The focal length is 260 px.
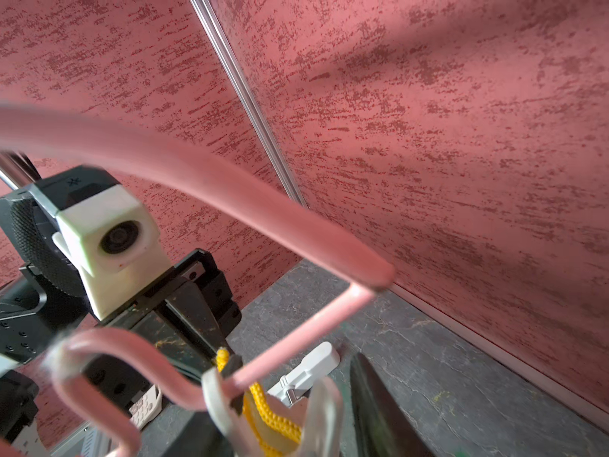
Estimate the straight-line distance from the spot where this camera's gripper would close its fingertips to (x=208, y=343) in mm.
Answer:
78

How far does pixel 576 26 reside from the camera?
17.6cm

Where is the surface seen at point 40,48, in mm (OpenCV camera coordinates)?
(-556, -352, 510)

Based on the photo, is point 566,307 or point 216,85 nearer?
point 566,307

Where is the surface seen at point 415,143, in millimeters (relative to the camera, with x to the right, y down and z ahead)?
(147, -106, 345)

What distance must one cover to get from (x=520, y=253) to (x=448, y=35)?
243 mm

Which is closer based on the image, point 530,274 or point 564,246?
point 564,246

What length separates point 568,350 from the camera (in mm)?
347

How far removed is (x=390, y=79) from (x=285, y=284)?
0.640 m

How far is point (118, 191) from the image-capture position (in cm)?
12.3

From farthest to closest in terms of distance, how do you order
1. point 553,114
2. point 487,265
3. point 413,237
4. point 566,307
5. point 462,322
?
point 462,322, point 413,237, point 487,265, point 566,307, point 553,114

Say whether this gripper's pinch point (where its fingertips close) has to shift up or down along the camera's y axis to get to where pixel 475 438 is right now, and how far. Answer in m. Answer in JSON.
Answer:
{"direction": "down", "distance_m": 0.232}

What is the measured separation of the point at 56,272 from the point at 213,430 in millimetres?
213

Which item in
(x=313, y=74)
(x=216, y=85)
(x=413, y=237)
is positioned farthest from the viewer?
(x=216, y=85)

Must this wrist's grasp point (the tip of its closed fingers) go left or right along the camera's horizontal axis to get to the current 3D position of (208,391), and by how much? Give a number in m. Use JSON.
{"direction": "left", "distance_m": 0.026}

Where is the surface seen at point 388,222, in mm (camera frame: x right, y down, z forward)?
(167, -12, 516)

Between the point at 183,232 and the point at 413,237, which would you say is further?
the point at 183,232

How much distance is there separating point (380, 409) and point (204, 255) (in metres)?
0.166

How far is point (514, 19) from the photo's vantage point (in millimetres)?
197

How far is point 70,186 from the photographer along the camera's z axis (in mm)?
118

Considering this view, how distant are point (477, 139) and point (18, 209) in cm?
39.8

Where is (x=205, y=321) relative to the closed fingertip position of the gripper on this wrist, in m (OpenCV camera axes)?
(-0.059, 0.005, 0.062)

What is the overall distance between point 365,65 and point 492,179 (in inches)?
7.92

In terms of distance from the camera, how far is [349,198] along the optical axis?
599mm

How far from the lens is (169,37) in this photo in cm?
60.9

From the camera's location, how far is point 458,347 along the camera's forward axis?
479 mm

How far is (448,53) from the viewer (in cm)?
24.6
